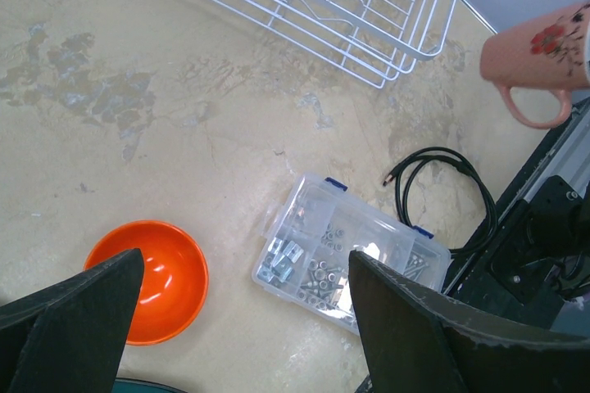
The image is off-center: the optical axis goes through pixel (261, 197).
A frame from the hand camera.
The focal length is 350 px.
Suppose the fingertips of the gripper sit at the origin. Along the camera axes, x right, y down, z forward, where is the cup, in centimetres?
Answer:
(27.3, -15.9, 18.2)
